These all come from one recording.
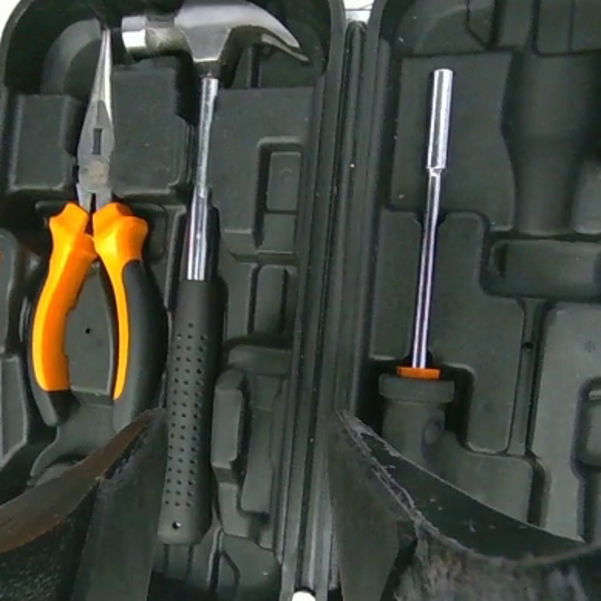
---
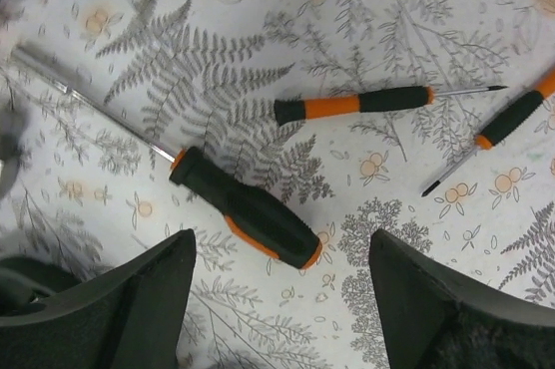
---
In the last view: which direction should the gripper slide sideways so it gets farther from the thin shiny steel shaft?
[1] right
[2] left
[1]
